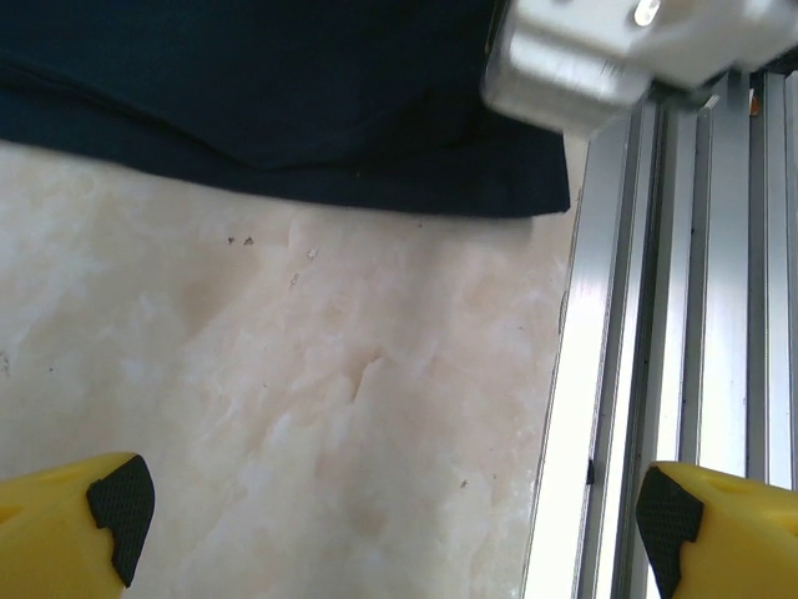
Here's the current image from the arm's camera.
how much do we shift the wrist sideways to center the fingers on the navy cloth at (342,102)
Give it in m. 0.028 m left
Along the gripper's forward direction, how far do the fingertips have left to the navy cloth, in m? Approx. 0.209 m
What is the vertical displacement of the navy cloth from the gripper axis in the gripper's own frame, in m? 0.054 m up
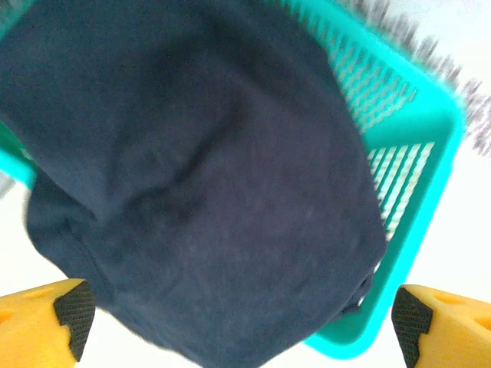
how much do we shift the wrist sideways to center the fingers on the navy cloth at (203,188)
Give it in m. 0.022 m left
Along the gripper's forward direction, how far do the fingertips have left to the navy cloth, in m? Approx. 0.082 m
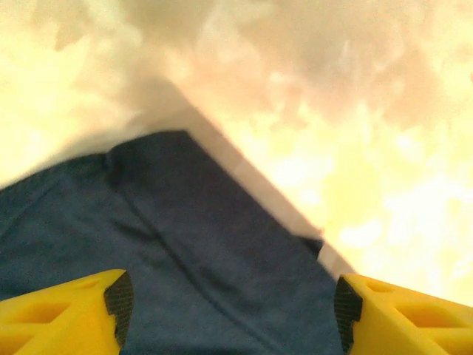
how much do we shift the wrist sideways to center the fingers on the navy cloth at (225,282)
Give it in m. 0.004 m left
Along the gripper's forward direction, how far do the fingertips have left to the navy cloth, in m? Approx. 0.045 m
